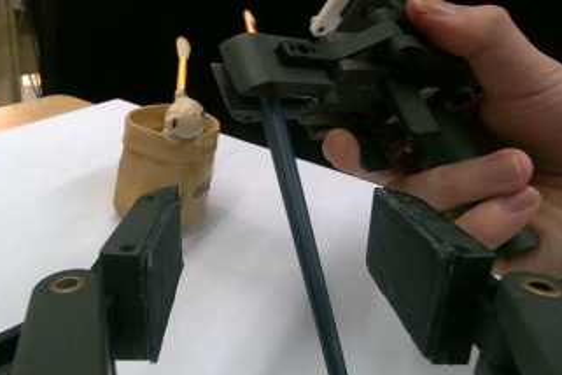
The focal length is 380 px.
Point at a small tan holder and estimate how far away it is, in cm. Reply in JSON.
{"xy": [160, 163], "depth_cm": 26.4}
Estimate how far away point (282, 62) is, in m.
0.138
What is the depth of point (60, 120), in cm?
44.1
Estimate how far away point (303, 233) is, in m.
0.140
